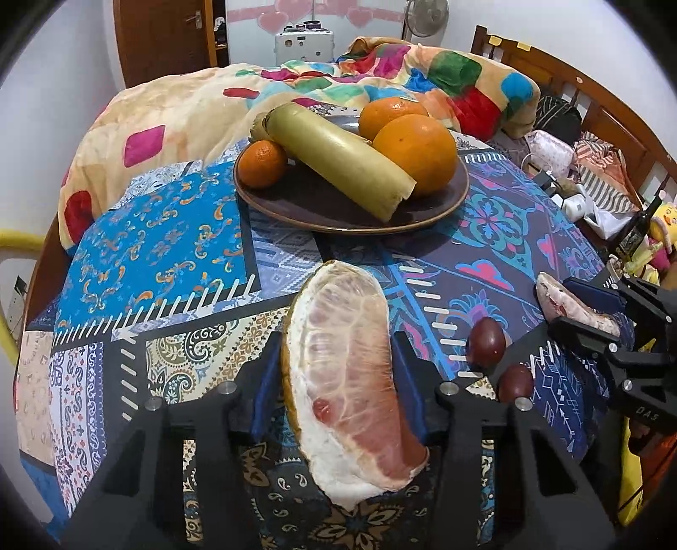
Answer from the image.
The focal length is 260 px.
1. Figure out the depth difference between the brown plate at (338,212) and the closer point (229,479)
~12.6 cm
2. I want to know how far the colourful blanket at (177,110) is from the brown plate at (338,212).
~47.5 cm
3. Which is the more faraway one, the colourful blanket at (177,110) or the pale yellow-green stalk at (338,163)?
The colourful blanket
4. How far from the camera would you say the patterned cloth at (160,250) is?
~15.6 cm
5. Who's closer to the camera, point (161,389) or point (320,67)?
Point (161,389)
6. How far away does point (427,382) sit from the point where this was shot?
~7.8 cm
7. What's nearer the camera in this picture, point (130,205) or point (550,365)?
Point (550,365)
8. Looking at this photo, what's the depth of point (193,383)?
~10.7 cm
